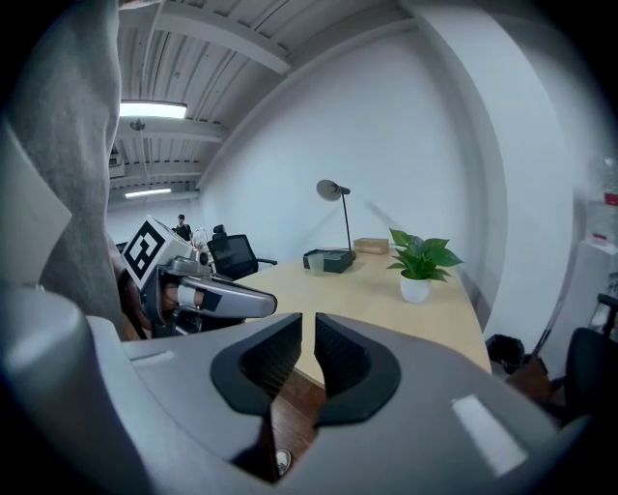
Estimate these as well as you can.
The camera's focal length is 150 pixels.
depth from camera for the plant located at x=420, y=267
Close to 13 inches.
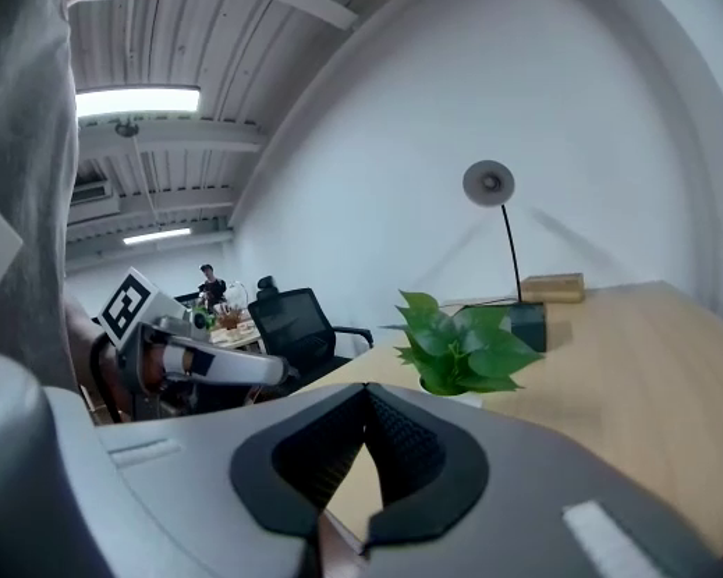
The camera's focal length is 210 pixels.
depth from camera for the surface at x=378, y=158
Close to 44 inches.
